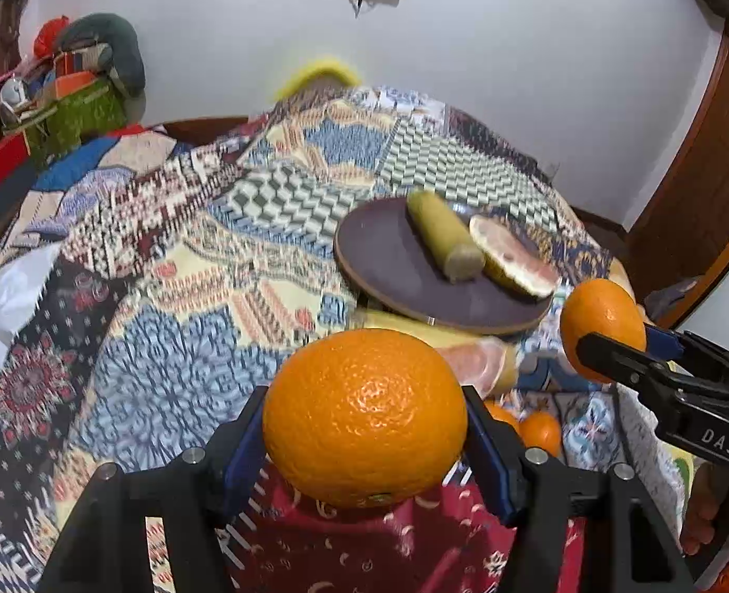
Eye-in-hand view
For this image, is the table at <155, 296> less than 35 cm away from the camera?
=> yes
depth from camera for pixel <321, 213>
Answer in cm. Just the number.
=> 29.2
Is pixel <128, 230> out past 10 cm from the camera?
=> yes
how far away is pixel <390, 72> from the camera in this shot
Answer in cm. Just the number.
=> 113.8
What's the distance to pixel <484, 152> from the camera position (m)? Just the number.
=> 0.511
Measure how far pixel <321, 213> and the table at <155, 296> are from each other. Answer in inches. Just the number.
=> 6.5
